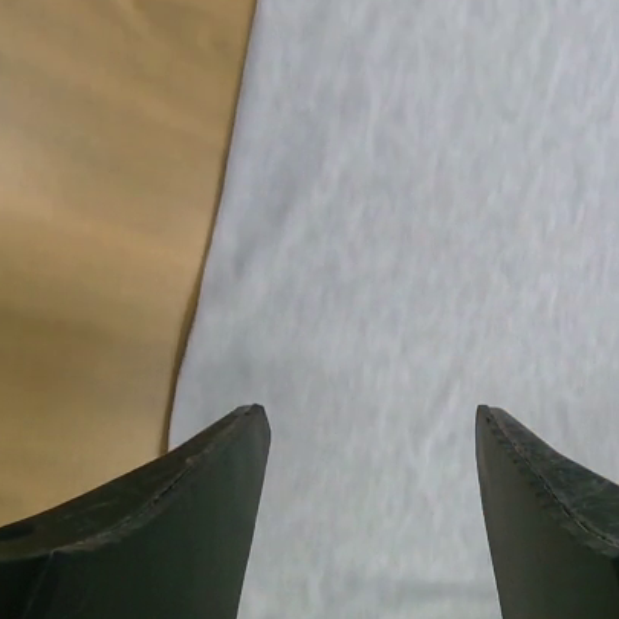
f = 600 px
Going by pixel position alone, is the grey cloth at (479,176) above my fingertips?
yes
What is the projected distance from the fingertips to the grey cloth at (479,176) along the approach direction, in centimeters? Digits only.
22.1
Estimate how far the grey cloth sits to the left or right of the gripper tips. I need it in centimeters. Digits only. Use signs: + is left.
-5.7
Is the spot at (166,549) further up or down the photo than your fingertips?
down
